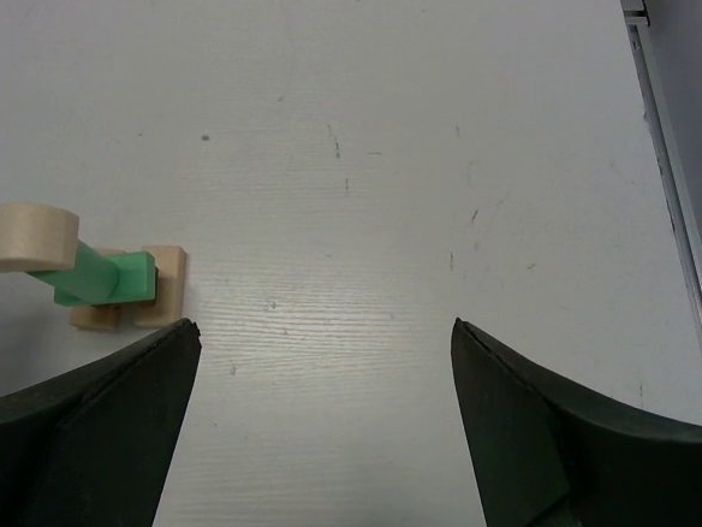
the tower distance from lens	0.273 m.
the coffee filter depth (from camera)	Coffee filter not found.
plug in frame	No.
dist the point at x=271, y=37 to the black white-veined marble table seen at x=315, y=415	Not in frame.
